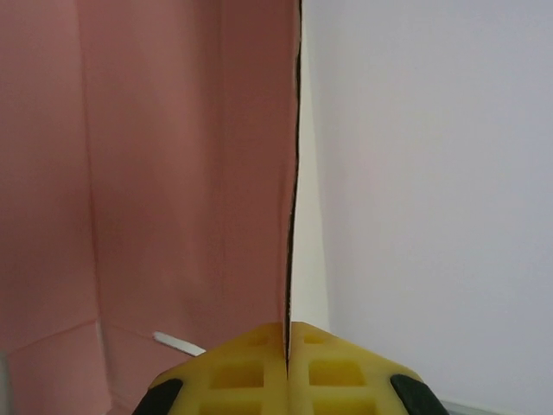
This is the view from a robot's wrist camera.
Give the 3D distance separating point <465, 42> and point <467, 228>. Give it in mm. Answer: 235
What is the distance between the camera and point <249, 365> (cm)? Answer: 7.2
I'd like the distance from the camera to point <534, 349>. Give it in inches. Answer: 19.2
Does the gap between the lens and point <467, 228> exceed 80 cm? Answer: No
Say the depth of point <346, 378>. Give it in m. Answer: 0.073
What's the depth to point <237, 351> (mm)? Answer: 75
